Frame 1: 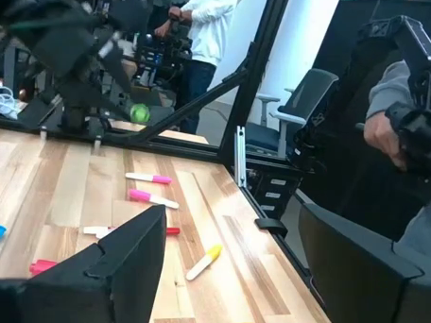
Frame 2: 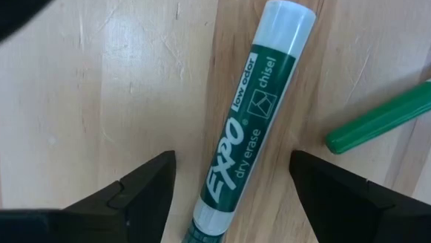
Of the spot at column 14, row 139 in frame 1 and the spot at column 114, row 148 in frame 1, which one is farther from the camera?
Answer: It's the spot at column 114, row 148 in frame 1.
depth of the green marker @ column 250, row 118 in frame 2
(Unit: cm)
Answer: The camera is 8.4 centimeters from the green marker @ column 250, row 118 in frame 2.
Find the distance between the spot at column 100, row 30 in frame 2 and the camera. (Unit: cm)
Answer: I'd say 9.3 centimeters.
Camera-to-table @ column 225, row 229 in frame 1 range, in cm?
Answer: About 51.6 centimeters from the camera.
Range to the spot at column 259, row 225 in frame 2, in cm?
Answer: Close to 11.6 centimeters.
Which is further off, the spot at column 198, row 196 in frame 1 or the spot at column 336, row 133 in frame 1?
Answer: The spot at column 336, row 133 in frame 1 is further away.
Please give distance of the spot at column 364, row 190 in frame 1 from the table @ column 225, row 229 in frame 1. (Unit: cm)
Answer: Looks like 208.6 centimeters.
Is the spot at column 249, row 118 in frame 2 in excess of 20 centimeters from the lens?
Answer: No
